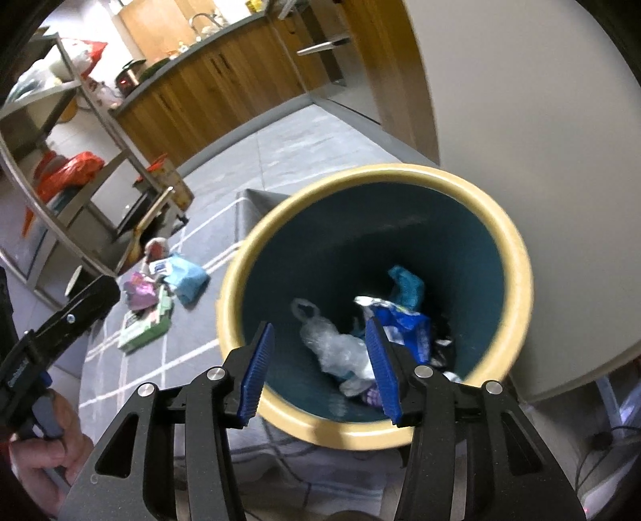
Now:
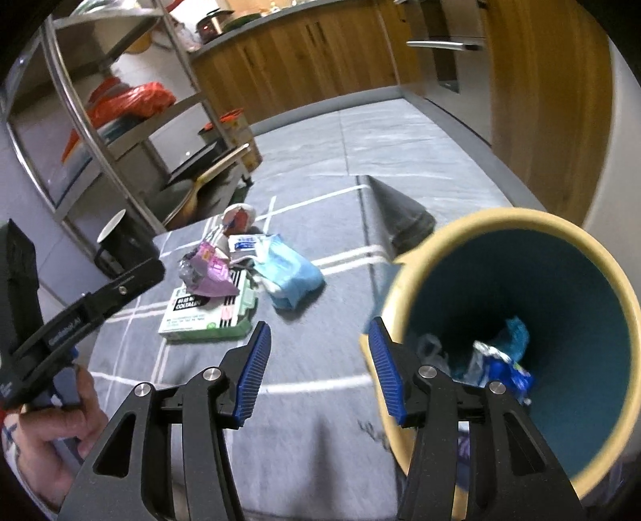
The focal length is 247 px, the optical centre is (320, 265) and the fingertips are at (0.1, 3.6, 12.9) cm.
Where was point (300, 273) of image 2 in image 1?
[189, 274]
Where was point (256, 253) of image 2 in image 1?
[166, 270]
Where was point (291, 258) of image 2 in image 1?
[183, 266]
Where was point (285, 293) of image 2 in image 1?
[181, 290]
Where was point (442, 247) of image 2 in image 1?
[267, 229]
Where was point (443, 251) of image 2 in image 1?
[268, 232]
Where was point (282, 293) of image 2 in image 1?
[179, 290]
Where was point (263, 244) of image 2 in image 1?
[169, 263]
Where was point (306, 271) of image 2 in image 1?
[193, 271]
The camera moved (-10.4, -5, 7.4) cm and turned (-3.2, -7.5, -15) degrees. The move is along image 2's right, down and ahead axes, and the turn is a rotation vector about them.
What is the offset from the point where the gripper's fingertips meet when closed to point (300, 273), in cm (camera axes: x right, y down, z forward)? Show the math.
In image 1: (189, 274)
Lens distortion: too large to triangulate
Estimated depth ≈ 21.9 cm
Right of the camera = (x - centre x) × depth / focal length = (300 - 320) × 21.9 / 247 = -1.8 cm
Down from the camera = (y - centre y) × depth / focal length = (273 - 265) × 21.9 / 247 = 0.7 cm
From the fingertips = (right, down, depth) - fingertips = (-1.8, 0.7, 21.9) - (0.1, 3.6, 12.9) = (-1.9, -2.9, 9.0) cm
Would closing now pinch that exact spot? no
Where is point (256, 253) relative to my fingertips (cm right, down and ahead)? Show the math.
In image 1: (166, 270)
Lens distortion: too large to triangulate
Estimated depth ≈ 25.7 cm
Right of the camera = (x - centre x) × depth / focal length = (256 - 320) × 25.7 / 247 = -6.7 cm
Down from the camera = (y - centre y) × depth / focal length = (253 - 265) × 25.7 / 247 = -1.2 cm
From the fingertips = (right, down, depth) - fingertips = (-6.7, -1.2, 25.7) - (0.1, 3.6, 12.9) = (-6.8, -4.8, 12.8) cm
Would closing now pinch that exact spot? no
